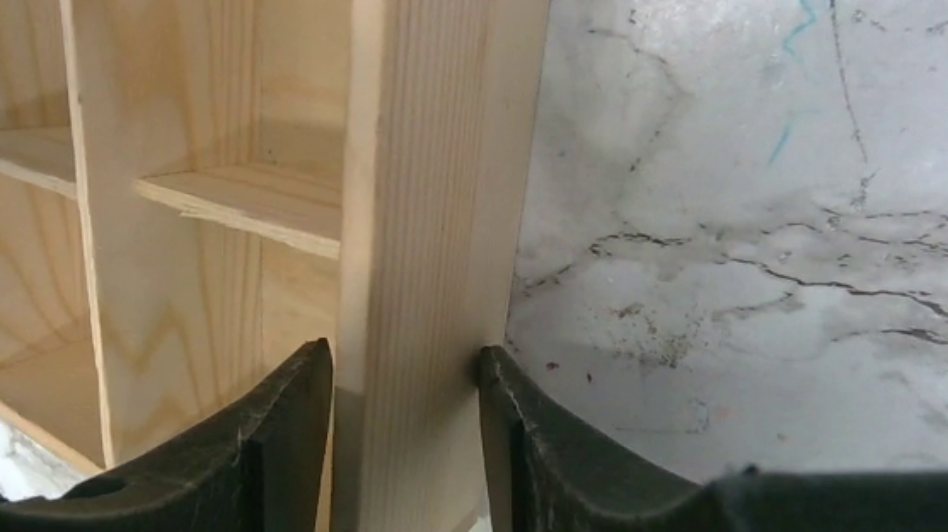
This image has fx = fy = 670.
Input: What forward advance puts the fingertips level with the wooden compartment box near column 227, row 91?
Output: Around 5.7 centimetres to go.
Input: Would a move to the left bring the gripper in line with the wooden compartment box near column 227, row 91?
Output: Yes
